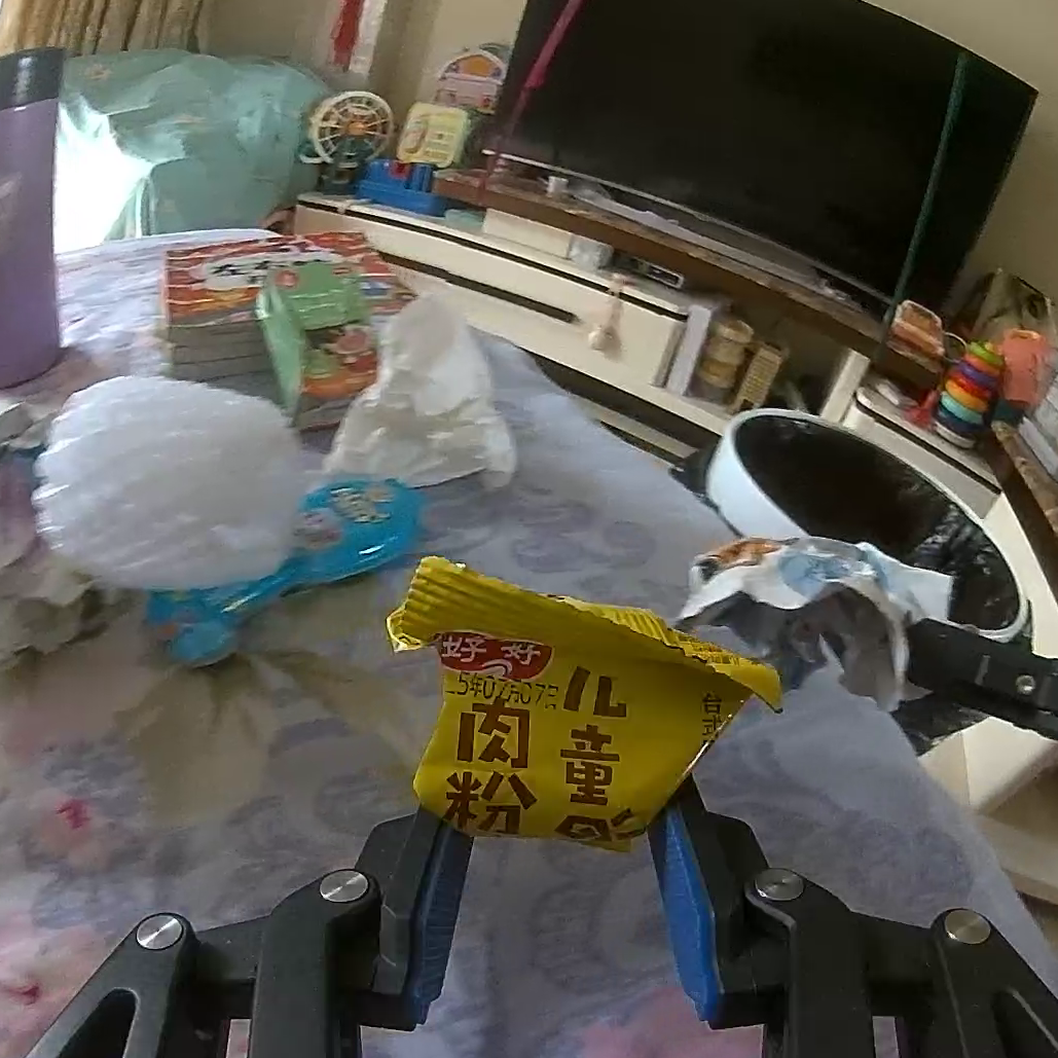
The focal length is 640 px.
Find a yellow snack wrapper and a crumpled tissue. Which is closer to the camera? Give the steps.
Yellow snack wrapper: pixel (574, 715), depth: about 9.6 cm
Crumpled tissue: pixel (425, 406), depth: about 21.6 cm
Comparison: 9.6 < 21.6
Answer: yellow snack wrapper
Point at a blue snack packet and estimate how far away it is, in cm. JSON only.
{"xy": [306, 560], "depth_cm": 18.3}
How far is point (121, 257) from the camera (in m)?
0.38
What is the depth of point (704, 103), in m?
1.04
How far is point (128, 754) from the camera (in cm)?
14.0
